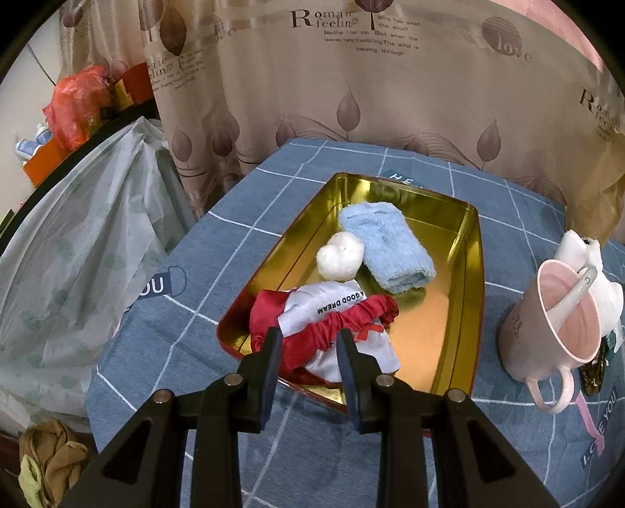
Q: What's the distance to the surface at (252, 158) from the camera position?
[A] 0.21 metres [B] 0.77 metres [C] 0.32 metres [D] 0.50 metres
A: [D]
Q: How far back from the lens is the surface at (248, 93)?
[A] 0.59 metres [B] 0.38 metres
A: [B]
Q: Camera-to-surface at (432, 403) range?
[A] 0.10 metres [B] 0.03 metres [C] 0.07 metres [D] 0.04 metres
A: [C]
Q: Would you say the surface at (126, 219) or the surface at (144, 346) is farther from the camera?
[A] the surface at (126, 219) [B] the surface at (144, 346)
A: [A]
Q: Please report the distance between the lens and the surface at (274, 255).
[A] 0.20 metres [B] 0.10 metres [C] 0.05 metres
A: [A]
